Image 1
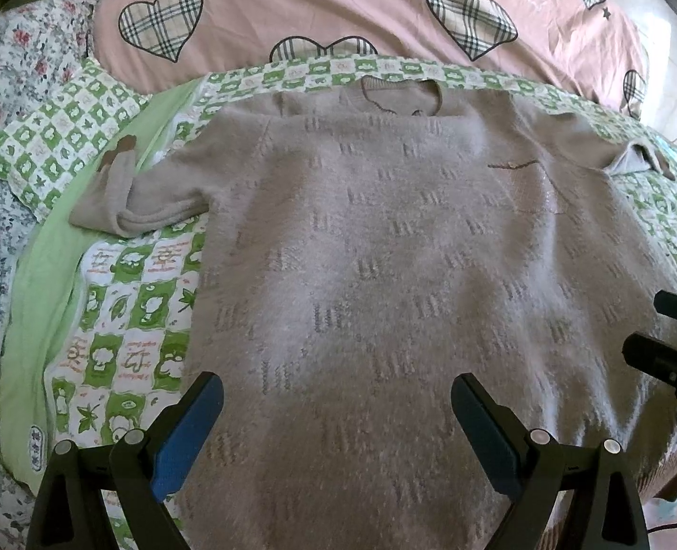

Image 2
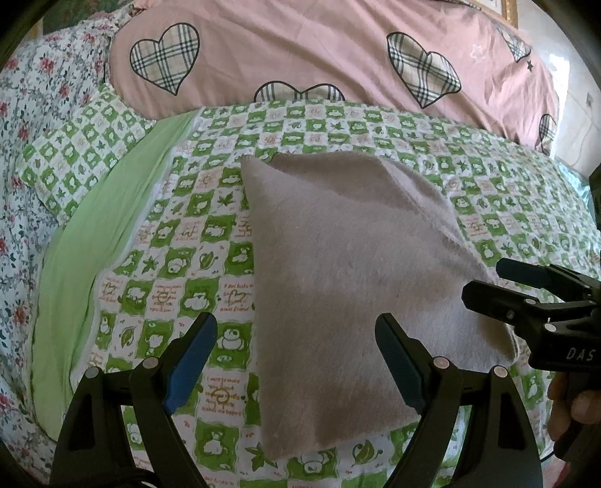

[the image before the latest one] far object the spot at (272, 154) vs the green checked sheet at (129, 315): the spot at (272, 154)
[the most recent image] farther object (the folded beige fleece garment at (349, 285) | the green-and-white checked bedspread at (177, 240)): the green-and-white checked bedspread
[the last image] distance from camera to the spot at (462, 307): 16.6 cm
